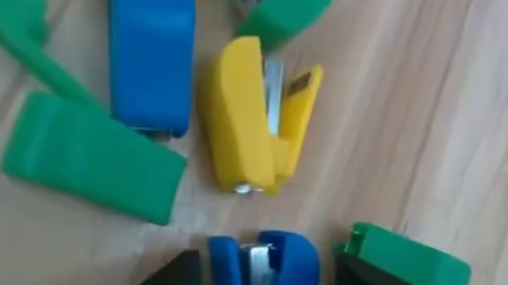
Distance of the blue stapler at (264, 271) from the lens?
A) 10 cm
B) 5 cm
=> A) 10 cm
